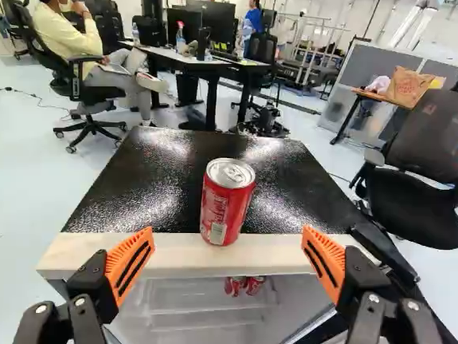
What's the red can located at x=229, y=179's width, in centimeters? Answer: 5.3 cm
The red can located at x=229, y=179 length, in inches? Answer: 4.2 in
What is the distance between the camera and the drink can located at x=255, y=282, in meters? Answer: 0.523 m
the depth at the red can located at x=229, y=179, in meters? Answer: 0.195 m
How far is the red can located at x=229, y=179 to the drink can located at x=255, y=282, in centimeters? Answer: 42.7 cm
